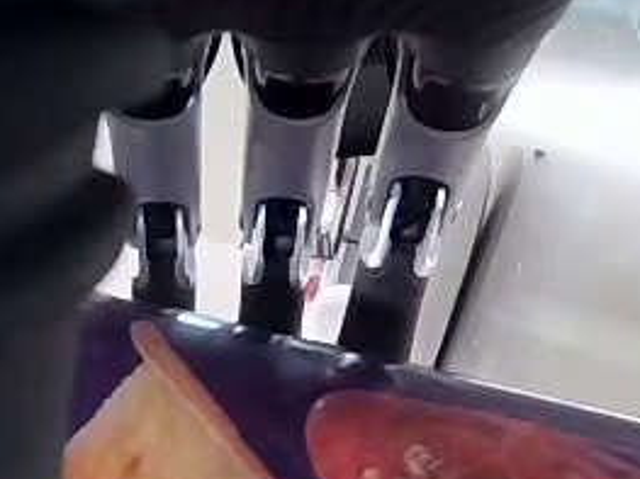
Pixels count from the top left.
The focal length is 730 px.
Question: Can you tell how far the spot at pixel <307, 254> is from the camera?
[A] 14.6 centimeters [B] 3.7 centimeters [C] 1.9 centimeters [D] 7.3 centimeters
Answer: A

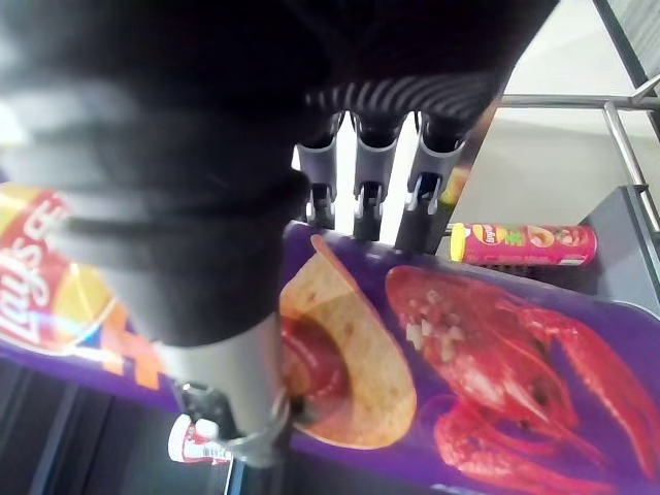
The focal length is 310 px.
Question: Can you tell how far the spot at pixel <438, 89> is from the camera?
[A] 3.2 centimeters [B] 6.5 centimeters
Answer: B

